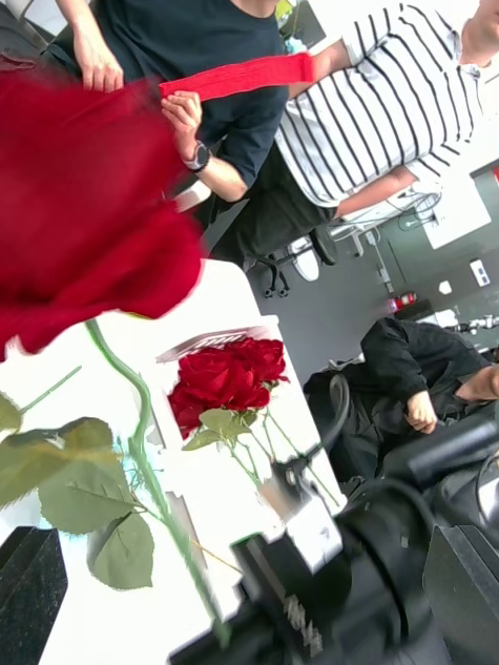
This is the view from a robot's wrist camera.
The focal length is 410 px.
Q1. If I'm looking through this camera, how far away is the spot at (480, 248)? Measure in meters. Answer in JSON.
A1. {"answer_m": 4.9}

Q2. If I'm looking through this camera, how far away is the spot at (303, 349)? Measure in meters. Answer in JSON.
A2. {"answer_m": 3.0}

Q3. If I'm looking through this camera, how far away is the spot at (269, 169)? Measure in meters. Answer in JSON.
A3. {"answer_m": 1.5}

